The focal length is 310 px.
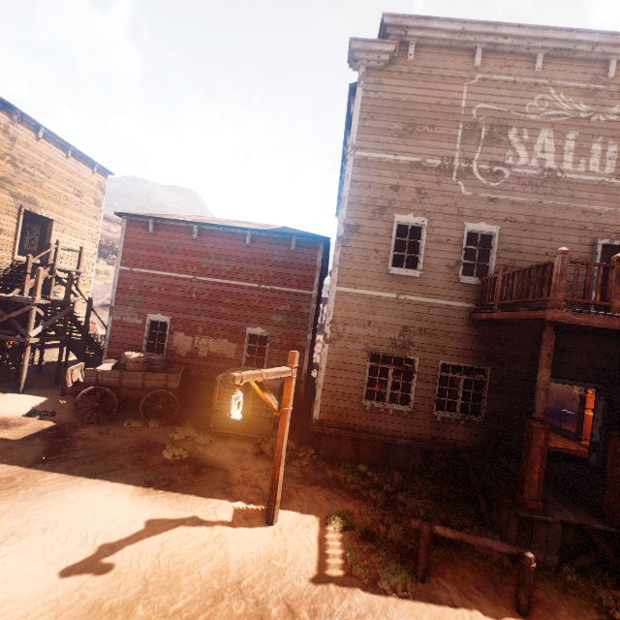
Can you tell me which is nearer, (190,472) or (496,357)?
(190,472)

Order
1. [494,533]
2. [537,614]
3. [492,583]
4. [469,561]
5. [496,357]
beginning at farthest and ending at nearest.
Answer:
[496,357] → [494,533] → [469,561] → [492,583] → [537,614]

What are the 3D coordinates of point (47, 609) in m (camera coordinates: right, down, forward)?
(-3.33, 3.81, 3.94)

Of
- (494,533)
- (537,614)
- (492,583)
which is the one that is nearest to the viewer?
(537,614)

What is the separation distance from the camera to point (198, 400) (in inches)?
480

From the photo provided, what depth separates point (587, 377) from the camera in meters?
8.62

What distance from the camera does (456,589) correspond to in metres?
5.08

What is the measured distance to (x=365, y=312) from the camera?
8953mm

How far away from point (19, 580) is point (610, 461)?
33.1 ft

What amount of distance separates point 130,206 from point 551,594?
9379 cm

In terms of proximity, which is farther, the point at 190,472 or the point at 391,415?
the point at 391,415

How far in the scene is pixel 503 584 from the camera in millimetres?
5316

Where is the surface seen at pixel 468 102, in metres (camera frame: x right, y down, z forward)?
(4.59, -6.02, 8.98)

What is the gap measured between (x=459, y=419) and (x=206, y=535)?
694 cm

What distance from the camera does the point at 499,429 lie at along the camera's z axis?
870 cm

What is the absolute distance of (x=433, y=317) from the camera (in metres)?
8.87

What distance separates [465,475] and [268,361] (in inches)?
285

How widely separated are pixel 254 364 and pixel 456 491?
25.1ft

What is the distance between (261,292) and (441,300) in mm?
6520

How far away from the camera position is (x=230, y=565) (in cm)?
498

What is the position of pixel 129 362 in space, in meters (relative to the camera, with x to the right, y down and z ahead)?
(-5.82, 1.70, 9.98)

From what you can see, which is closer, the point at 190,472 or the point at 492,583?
the point at 492,583

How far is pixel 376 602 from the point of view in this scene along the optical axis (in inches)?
183
